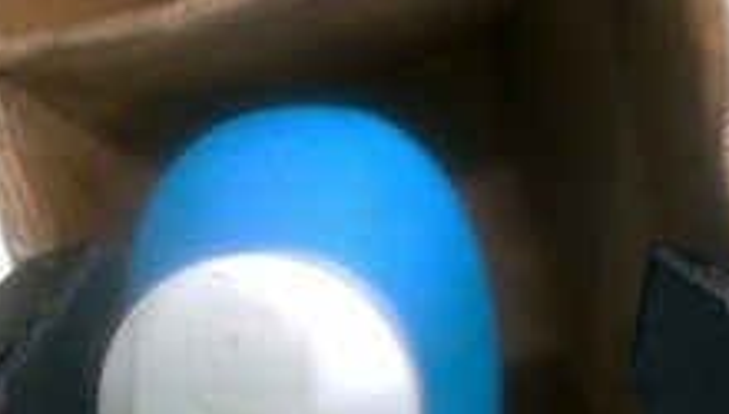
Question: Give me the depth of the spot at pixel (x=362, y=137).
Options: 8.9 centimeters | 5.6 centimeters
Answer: 8.9 centimeters

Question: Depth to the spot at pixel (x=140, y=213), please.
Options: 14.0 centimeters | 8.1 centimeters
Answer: 14.0 centimeters

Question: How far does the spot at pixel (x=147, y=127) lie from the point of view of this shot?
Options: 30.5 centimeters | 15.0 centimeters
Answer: 15.0 centimeters

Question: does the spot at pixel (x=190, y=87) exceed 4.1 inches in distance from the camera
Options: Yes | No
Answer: Yes

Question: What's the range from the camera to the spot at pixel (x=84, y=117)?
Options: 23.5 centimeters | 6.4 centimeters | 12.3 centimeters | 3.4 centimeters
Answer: 12.3 centimeters

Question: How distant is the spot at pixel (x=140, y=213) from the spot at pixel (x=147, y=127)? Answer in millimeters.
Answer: 21 millimeters

